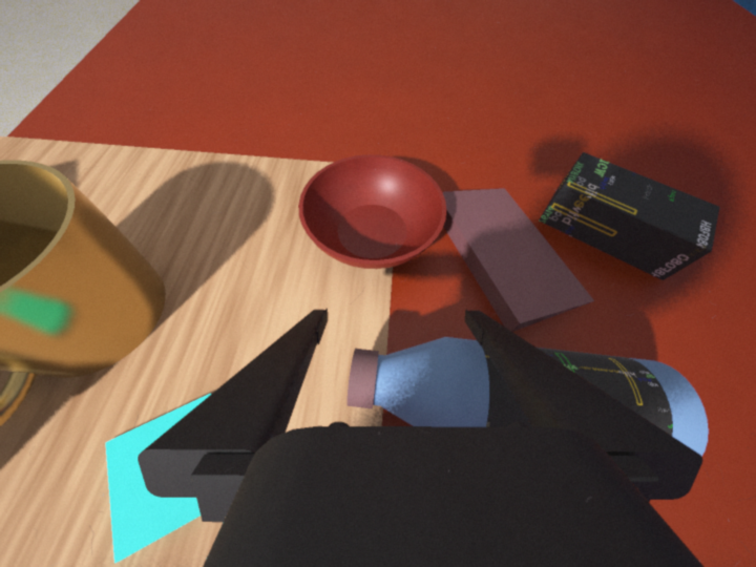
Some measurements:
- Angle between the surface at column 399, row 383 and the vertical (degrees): 62
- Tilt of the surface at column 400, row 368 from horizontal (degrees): 26
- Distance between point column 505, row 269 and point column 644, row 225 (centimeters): 9.9
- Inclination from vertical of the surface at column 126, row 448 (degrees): 90
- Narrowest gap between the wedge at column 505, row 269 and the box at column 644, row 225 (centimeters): 0.6
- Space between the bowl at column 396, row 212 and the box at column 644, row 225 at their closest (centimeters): 8.9
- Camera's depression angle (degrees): 60
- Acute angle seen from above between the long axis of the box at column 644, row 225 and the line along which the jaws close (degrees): 35
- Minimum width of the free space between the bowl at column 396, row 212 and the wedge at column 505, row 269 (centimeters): 1.1
